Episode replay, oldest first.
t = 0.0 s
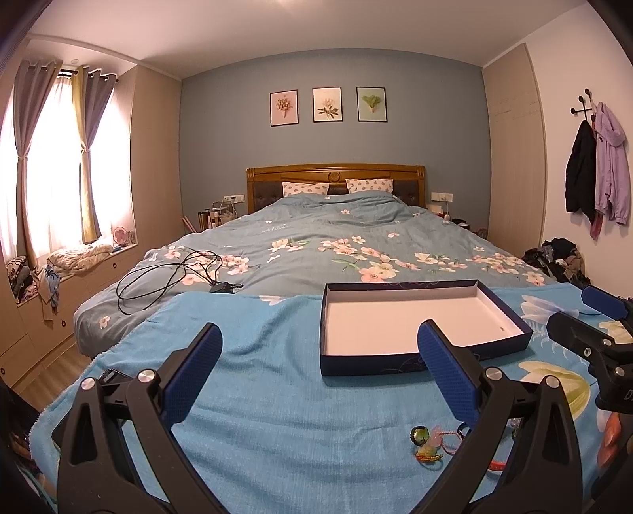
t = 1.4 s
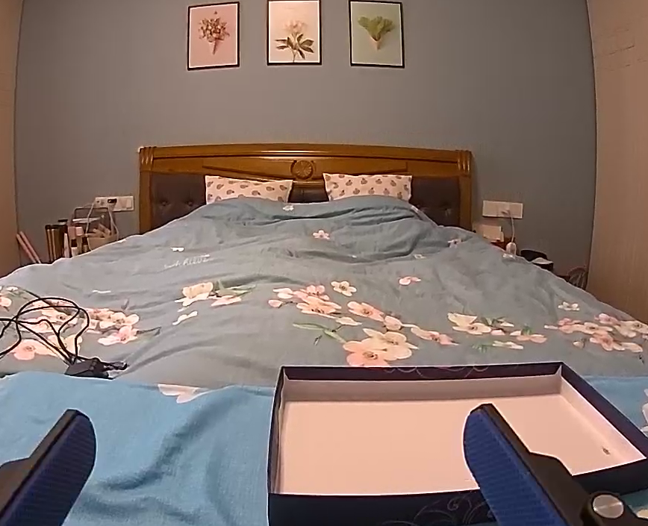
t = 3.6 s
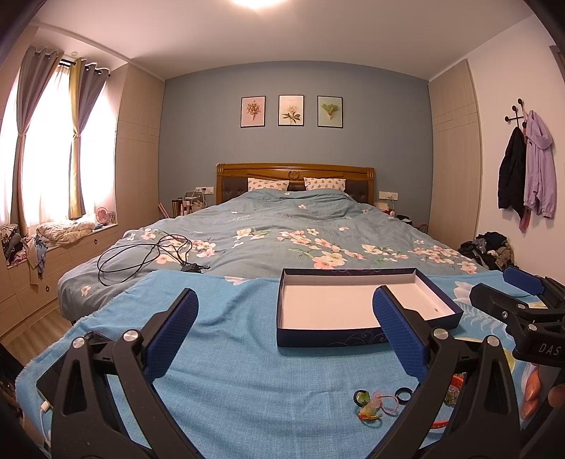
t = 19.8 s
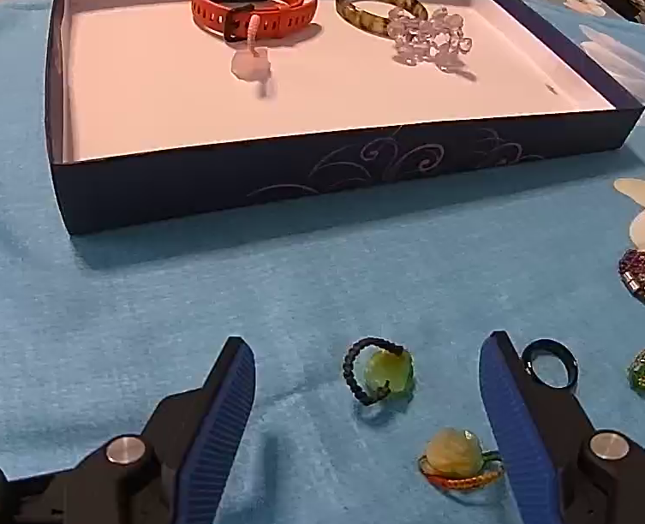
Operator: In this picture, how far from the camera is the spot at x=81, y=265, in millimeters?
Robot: 163
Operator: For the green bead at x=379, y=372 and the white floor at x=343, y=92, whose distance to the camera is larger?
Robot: white floor
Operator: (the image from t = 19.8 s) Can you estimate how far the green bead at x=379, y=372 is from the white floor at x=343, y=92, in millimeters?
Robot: 151
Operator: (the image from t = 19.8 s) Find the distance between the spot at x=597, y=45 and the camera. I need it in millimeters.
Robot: 378
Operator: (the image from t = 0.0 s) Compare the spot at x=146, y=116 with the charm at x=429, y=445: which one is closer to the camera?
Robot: charm at x=429, y=445
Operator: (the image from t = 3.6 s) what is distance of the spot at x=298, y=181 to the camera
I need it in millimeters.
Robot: 2307
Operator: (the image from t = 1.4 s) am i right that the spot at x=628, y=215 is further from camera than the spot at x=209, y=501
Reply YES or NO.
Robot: YES
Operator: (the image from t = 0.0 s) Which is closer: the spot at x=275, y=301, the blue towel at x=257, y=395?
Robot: blue towel at x=257, y=395
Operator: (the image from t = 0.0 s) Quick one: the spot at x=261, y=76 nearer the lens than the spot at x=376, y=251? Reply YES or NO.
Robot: NO
